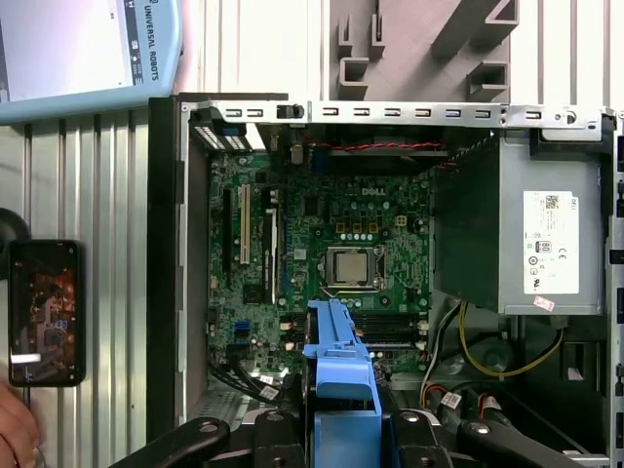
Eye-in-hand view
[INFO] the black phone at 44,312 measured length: 6 inches
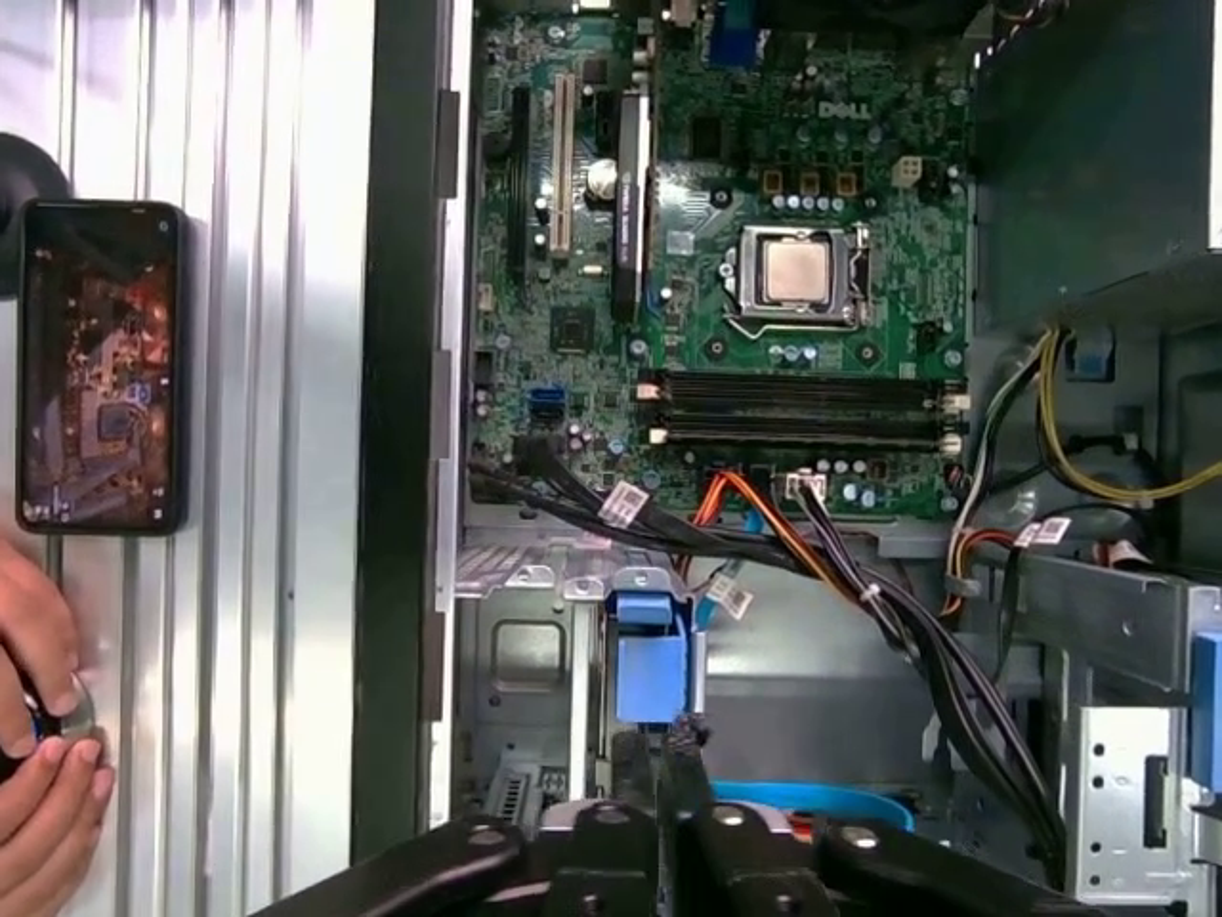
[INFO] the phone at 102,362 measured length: 6 inches
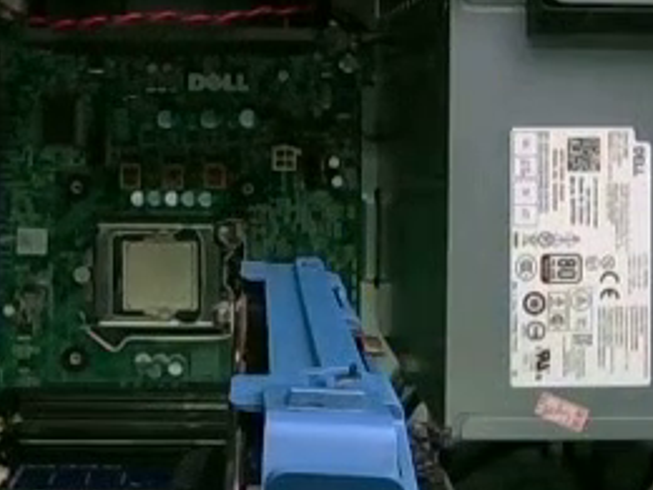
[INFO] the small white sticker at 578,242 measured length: 3 inches
